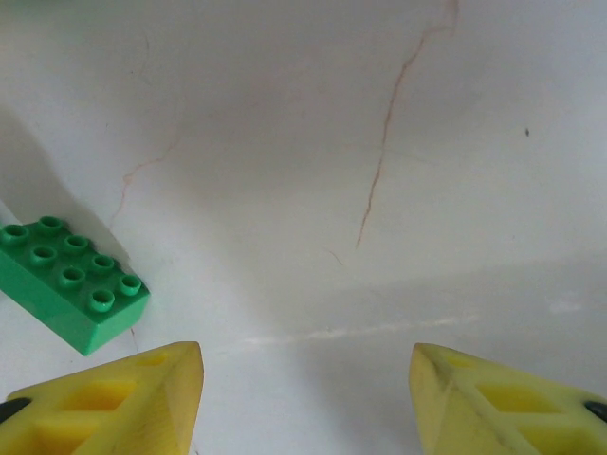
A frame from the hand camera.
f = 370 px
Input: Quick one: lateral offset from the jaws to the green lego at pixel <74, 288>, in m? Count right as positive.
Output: -0.095
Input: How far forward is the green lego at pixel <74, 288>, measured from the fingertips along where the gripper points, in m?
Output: 0.055
